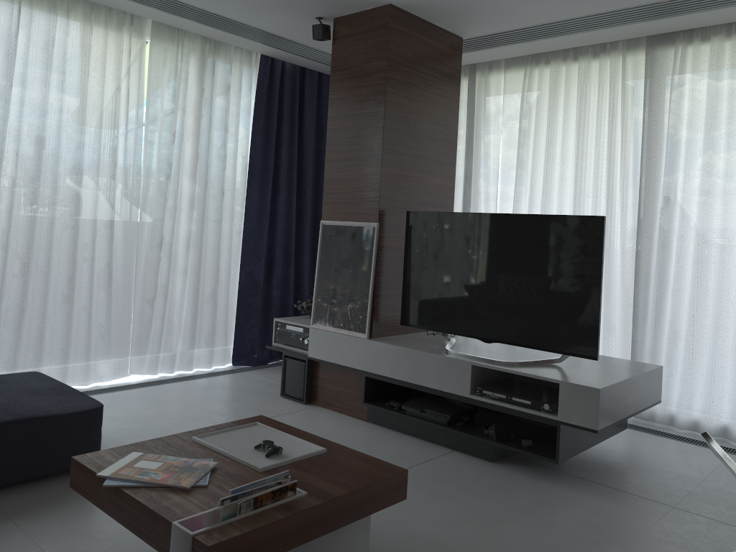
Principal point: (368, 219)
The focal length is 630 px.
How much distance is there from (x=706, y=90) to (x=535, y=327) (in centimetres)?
205

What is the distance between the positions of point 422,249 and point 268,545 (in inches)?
89.9

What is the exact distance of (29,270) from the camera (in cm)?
394

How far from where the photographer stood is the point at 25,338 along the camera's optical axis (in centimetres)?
398

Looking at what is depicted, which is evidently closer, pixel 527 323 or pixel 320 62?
pixel 527 323

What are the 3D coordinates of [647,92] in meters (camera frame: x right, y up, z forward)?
(1.88, 0.86, 4.28)

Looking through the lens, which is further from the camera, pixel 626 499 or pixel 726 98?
pixel 726 98

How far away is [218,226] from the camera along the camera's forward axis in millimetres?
4959

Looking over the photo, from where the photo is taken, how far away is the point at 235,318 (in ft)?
17.0

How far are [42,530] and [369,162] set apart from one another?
2.51m

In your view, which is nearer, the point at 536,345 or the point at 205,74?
the point at 536,345

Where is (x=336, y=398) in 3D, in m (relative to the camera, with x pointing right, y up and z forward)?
(-0.20, -1.13, 4.01)

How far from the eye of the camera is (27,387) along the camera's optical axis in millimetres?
3043

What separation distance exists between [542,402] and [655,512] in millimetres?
637

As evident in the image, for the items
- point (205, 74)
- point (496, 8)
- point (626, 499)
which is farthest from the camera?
point (205, 74)

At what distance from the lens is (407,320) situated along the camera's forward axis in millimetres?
3857

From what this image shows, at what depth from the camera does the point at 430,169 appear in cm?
423

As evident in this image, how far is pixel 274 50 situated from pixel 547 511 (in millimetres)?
3825

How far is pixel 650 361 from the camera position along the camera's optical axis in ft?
13.6

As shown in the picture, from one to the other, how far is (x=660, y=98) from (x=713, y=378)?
71.4 inches

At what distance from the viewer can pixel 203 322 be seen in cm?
495

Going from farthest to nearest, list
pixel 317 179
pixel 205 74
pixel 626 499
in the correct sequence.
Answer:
pixel 317 179
pixel 205 74
pixel 626 499

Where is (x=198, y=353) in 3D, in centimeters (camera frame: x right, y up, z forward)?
(-132, -104, 494)
